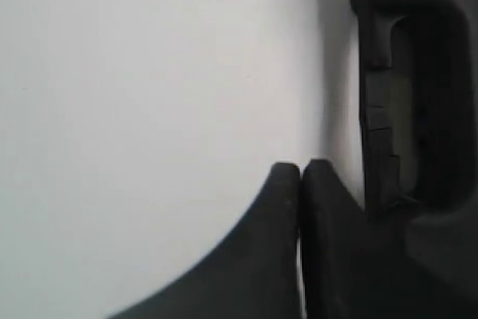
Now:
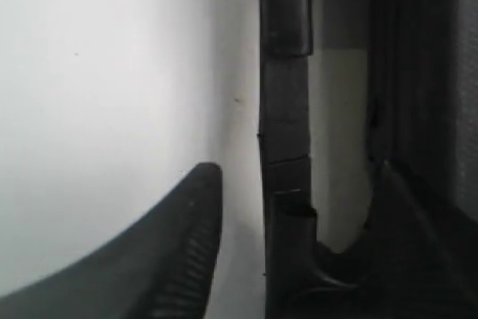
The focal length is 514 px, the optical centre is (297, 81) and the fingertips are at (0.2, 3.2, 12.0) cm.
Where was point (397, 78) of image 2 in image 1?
[438, 83]
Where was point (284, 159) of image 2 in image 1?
[378, 128]
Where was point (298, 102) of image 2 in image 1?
[384, 95]
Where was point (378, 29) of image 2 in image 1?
[423, 59]
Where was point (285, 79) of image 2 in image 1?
[377, 82]
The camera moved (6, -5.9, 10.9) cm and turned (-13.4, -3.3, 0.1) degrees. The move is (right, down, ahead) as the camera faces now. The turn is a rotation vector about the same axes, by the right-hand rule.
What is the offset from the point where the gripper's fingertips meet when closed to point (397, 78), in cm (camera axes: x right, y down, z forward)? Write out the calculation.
Same point in image 1: (438, 83)
Lens distortion: small
Without the rotation = (438, 83) rotated by (13.4, 3.3, -0.1) degrees = (475, -41)
Parallax in y = -41 - 78 = -119 px
Pixels from centre = -41 - 81 = -122 px
Depth = (focal length * move down - pixels from centre * move ahead) / parallax = (514 * (-5.9) - (-122) * 10.9) / (-119) = (-3032.6 - (-1329.8)) / (-119) = -1702.8 / (-119) = 14.3 cm
Right of the camera = (x - centre x) * depth / focal length = (397 - 297) * 14.3 / 514 = 2.8 cm
Down from the camera = (y - centre y) * depth / focal length = (78 - 81) * 14.3 / 514 = -0.1 cm
Offset = (right, down, depth) - fingertips = (2.8, -0.1, 14.3) - (0.2, 3.2, 12.0) = (2.6, -3.3, 2.3) cm
Between the fingers? no
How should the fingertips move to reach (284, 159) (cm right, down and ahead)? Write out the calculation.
Same point in image 1: (378, 128)
Lens distortion: small
Without the rotation = (378, 128) rotated by (13.4, 3.3, -0.1) degrees = (409, 7)
Parallax in y = 7 - 159 = -152 px
Pixels from centre = 7 - 81 = -74 px
Depth = (focal length * move down - pixels from centre * move ahead) / parallax = (514 * (-5.9) - (-74) * 10.9) / (-152) = (-3032.6 - (-806.6)) / (-152) = -2226 / (-152) = 14.6 cm
Right of the camera = (x - centre x) * depth / focal length = (284 - 297) * 14.6 / 514 = -0.4 cm
Down from the camera = (y - centre y) * depth / focal length = (159 - 81) * 14.6 / 514 = 2.2 cm
Offset = (right, down, depth) - fingertips = (-0.4, 2.2, 14.6) - (0.2, 3.2, 12.0) = (-0.6, -1.0, 2.6) cm
Between the fingers? no
